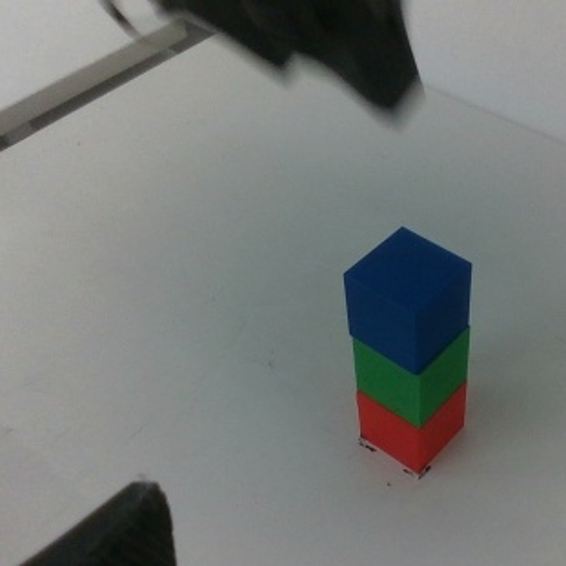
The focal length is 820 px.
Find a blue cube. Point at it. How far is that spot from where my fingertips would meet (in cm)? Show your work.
Where the fingertips would meet: at (417, 553), depth ≈ 11.9 cm
Blue cube: at (408, 283), depth ≈ 43.0 cm
Ahead = object depth - fingertip depth = 43.0 - 11.9 = 31.1 cm
Right of the fingertips ≈ 1.5 cm
Down from the fingertips ≈ -5.8 cm
Distance = sqrt(ahead^2 + right^2 + down^2) = sqrt(31.1^2 + 1.5^2 + (-5.8)^2) = 31.7 cm
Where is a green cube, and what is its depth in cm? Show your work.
Position in the image: (412, 394)
Edge pixels: (356, 386), (467, 375)
Size in the image = sqrt((467 - 356)^2 + (386 - 375)^2) = 112 px
Actual size ≈ 6.7 cm
Distance from the camera = focal length * actual size / size in the image = 820 * 6.7 / 112 = 49.1 cm
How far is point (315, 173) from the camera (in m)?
0.736
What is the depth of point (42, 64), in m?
0.861
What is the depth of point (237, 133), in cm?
78.0
